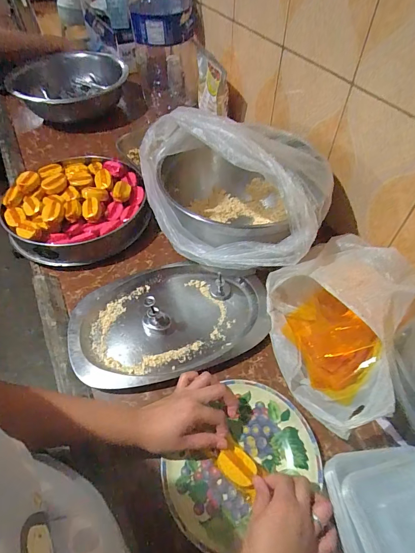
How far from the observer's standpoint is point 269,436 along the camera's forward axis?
47.0 cm

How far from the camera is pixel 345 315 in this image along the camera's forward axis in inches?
21.25

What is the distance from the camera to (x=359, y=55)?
512mm

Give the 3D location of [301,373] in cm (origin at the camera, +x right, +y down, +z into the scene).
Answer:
(15.0, 15.6, 52.2)

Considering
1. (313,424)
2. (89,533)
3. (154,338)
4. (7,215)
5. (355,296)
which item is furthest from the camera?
(7,215)

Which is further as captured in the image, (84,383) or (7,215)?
(7,215)

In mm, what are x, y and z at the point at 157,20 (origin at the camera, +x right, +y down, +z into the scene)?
(-127, -653, 816)

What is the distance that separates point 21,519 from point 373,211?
0.652 meters

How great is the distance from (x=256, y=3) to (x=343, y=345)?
3.631 ft

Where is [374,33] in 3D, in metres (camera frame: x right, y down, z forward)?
(0.244, -0.356, 0.471)

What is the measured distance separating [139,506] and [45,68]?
1.256 m

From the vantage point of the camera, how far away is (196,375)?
48.5cm

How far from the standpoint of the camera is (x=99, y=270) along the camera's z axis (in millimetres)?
666

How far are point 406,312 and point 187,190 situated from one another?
50.5 cm

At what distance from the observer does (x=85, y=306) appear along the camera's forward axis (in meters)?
0.600

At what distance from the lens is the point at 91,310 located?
0.598m

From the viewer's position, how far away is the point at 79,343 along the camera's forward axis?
0.550 m

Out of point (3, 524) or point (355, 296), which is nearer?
point (3, 524)

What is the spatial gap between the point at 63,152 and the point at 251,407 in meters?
0.912

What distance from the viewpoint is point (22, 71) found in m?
1.088

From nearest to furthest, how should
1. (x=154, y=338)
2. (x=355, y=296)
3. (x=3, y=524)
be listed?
(x=3, y=524) < (x=355, y=296) < (x=154, y=338)

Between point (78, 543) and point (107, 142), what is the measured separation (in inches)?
37.33
